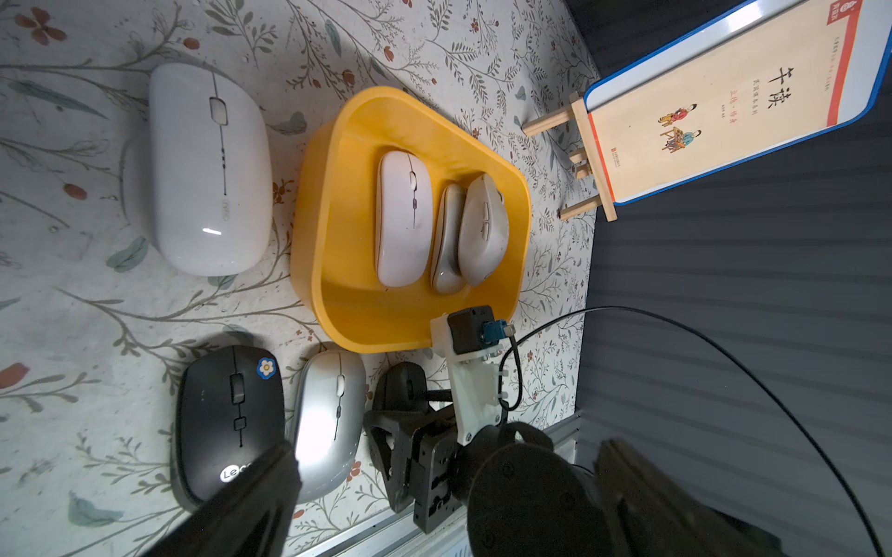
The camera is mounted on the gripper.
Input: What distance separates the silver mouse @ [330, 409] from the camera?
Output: 0.234 meters.
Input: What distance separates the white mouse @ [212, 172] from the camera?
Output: 0.167 meters.
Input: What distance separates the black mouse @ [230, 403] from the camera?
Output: 0.185 meters.
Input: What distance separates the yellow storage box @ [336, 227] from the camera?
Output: 0.250 meters.
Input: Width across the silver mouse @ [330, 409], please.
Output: About 0.053 meters across.
